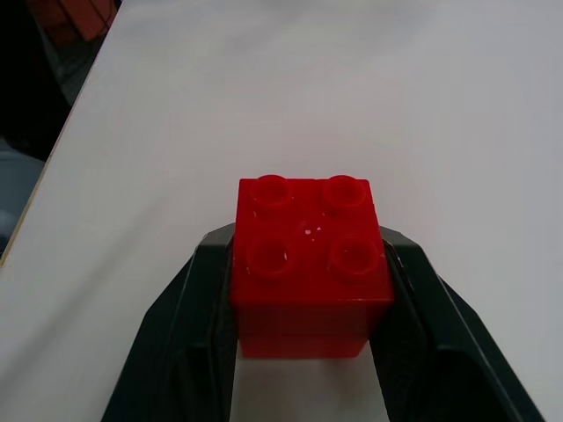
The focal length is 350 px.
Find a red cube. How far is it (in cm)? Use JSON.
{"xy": [311, 289], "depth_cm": 6.6}
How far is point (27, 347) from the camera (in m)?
0.100
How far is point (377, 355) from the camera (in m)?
0.076
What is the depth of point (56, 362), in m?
0.098
